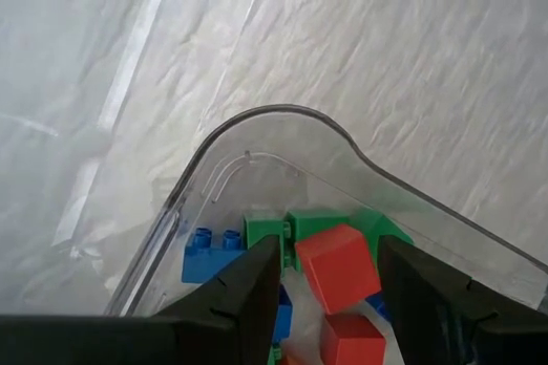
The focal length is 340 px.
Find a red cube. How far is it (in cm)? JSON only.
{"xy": [334, 253], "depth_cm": 17.0}
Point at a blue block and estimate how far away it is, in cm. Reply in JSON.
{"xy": [208, 258], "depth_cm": 17.5}
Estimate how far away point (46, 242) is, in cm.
19.5
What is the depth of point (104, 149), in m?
0.196
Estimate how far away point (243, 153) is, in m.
0.210
